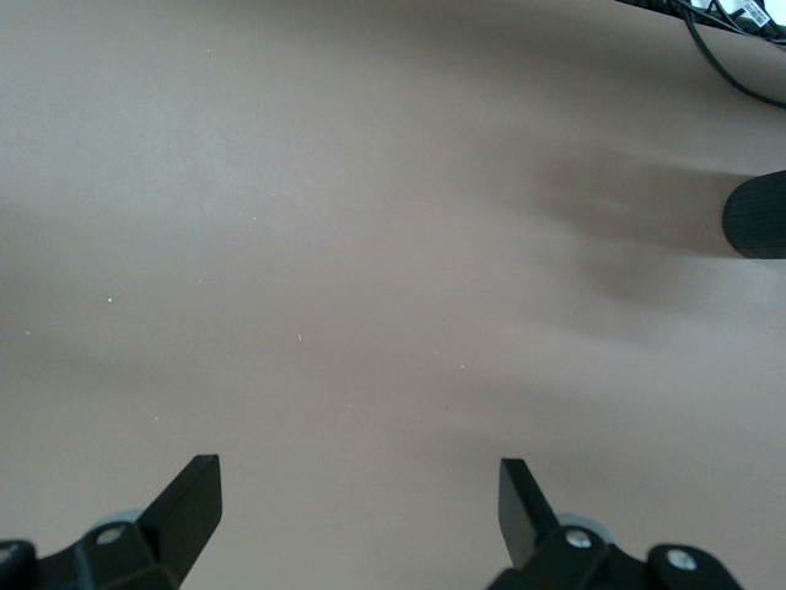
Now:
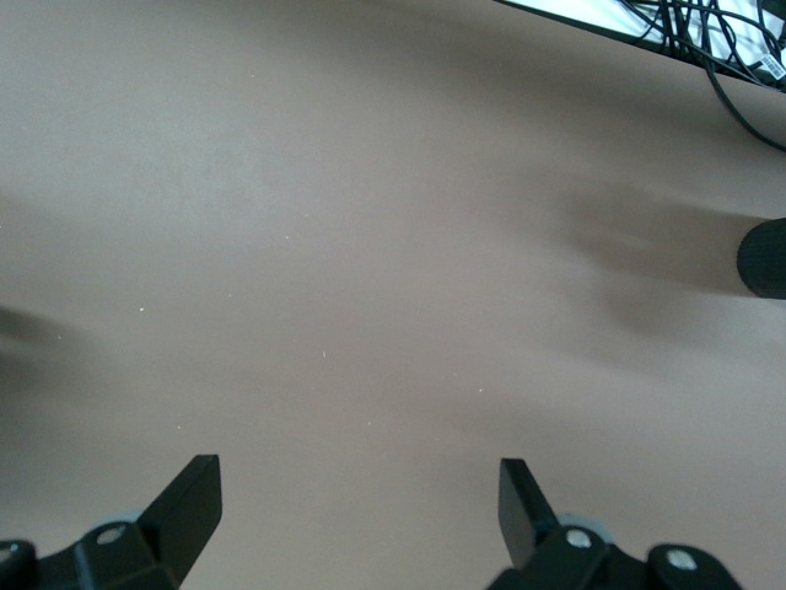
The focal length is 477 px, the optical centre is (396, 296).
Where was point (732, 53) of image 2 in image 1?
[712, 1]
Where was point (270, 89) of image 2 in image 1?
[228, 63]
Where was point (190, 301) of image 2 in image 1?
[159, 290]
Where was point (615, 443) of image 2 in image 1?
[603, 414]
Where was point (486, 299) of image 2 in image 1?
[465, 273]
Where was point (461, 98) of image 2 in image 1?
[428, 64]
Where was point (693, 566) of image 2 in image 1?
on the gripper
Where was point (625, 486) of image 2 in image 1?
[615, 457]
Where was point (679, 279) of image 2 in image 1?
[664, 243]
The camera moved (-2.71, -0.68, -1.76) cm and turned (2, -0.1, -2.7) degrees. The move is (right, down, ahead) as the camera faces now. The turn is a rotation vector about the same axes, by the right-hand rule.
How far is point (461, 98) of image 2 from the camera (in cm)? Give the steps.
In image 1: (428, 64)
Lens distortion: small
With the camera's turn undone = (428, 64) rotated by (-2, 0.1, 2.7) degrees = (439, 86)
Parallax in x = 439 − 461 = -22 px
Pixels from centre = 439 − 396 = 43 px
Depth = (focal length × move right − pixels from centre × move ahead) ÷ parallax = (477 × (-2.71) − 43 × (-1.76)) ÷ (-22) = (-1292.67 − (-75.68)) ÷ (-22) = -1216.99 ÷ (-22) = 55.3 cm
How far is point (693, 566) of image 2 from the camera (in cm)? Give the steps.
In image 1: it moves with the camera, so can't triangulate
Depth by eye ≈ 9.3 cm
